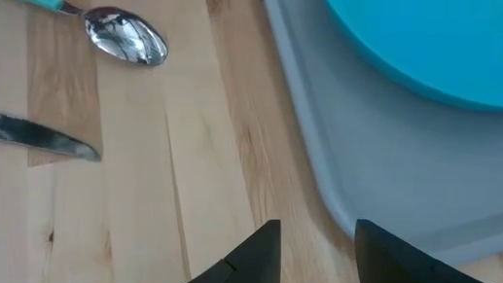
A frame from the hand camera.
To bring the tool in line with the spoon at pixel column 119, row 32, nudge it left.
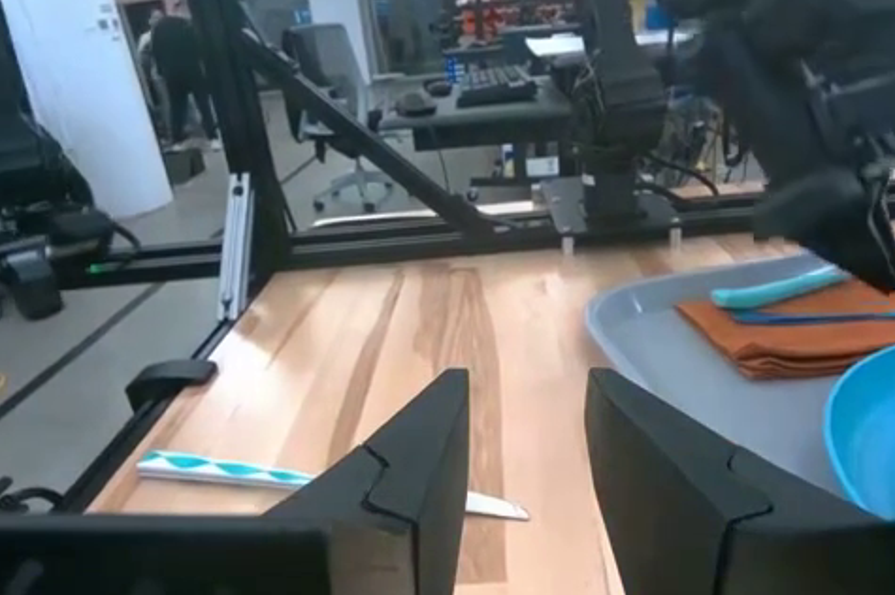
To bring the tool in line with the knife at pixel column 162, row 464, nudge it left.
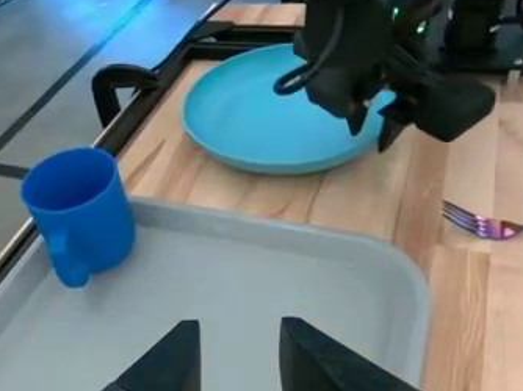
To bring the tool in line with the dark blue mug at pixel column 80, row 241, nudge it left.
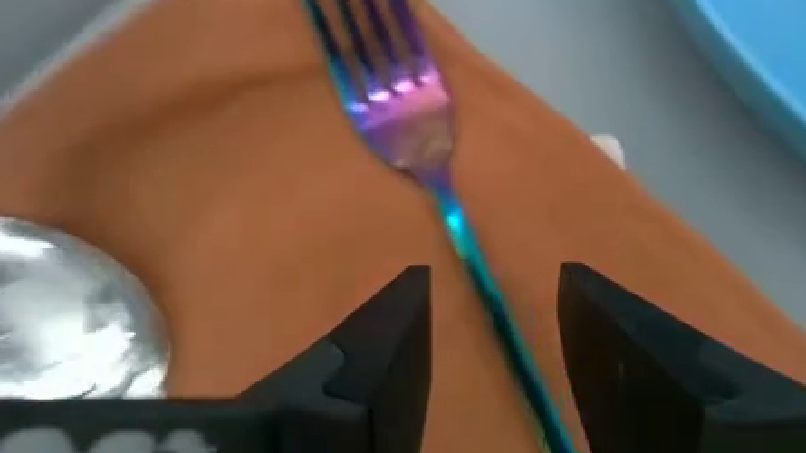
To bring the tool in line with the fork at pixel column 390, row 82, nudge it left.
